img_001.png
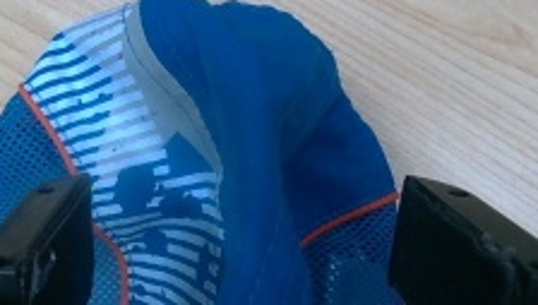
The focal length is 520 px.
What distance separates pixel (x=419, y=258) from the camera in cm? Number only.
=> 9.4
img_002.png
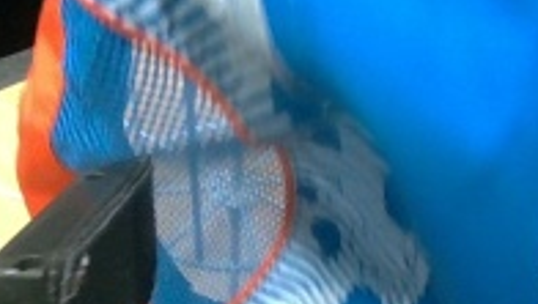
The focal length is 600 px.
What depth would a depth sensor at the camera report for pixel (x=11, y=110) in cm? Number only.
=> 65.2
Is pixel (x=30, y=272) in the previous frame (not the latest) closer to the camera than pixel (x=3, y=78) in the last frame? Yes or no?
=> yes
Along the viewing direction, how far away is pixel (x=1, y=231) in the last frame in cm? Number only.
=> 52.3
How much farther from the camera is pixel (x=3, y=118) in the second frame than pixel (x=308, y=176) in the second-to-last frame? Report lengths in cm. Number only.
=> 50.0
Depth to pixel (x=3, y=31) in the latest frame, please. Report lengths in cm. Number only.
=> 171.0
